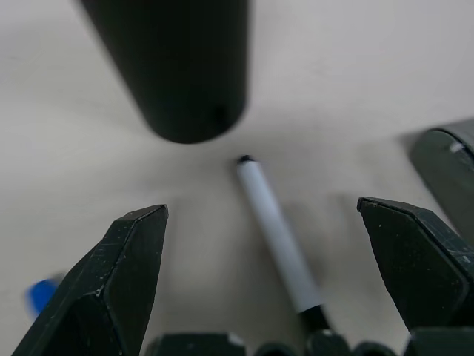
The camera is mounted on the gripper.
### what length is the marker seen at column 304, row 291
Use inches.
The overall length of the marker seen at column 304, row 291 works out to 2.8 inches.

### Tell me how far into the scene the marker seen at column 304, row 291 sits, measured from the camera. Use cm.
Seen from the camera, the marker seen at column 304, row 291 lies at a depth of 9.8 centimetres.

